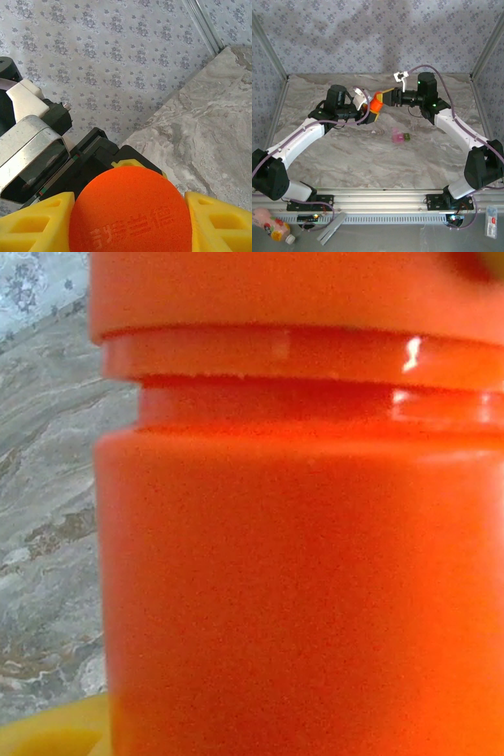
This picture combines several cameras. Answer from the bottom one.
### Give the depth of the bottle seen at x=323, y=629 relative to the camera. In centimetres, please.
Depth: 4.6 centimetres.

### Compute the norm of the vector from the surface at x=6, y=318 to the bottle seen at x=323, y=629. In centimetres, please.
Somewhere around 60.8 centimetres.

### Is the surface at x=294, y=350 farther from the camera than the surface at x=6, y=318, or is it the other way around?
The surface at x=6, y=318.

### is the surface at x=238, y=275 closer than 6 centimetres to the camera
yes

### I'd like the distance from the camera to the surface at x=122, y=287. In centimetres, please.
It's roughly 5.1 centimetres from the lens.

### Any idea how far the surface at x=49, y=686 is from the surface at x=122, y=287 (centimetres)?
Roughly 33.0 centimetres in a straight line.

